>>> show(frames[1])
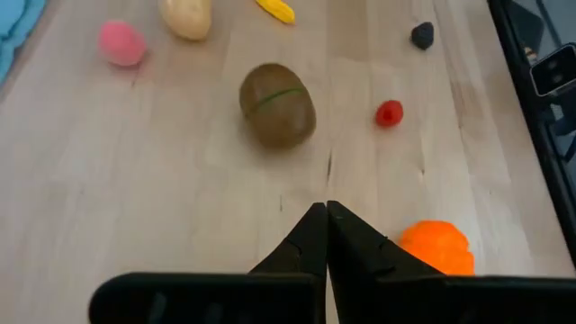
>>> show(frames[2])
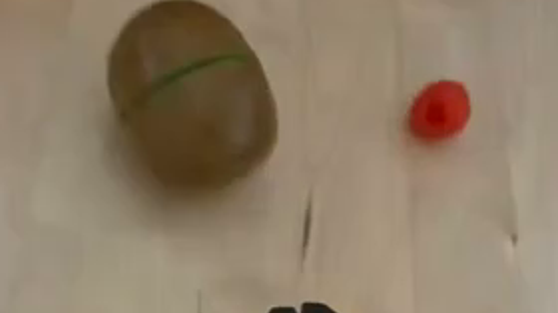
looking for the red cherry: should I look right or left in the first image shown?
right
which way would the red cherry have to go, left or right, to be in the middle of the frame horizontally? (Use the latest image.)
left
